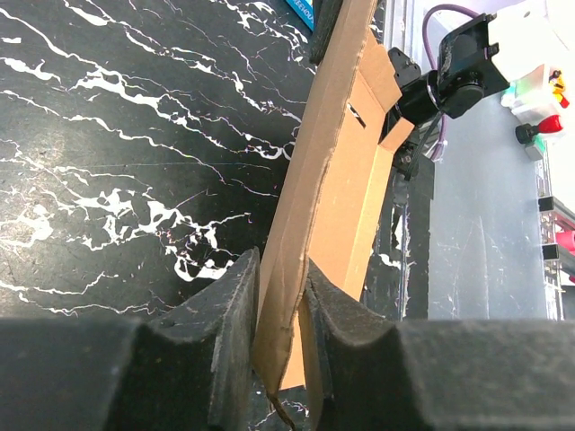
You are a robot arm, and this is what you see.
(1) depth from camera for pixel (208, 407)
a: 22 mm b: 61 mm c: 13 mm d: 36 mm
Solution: b
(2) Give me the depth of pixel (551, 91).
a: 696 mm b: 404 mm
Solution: a
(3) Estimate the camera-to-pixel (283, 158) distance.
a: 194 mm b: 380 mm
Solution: b
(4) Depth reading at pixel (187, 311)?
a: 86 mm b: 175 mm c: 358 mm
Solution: a
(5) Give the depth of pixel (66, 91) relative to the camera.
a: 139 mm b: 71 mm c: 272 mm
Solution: c
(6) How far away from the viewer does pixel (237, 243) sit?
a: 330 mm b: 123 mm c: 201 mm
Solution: a
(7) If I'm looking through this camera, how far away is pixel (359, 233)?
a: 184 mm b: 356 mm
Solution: b
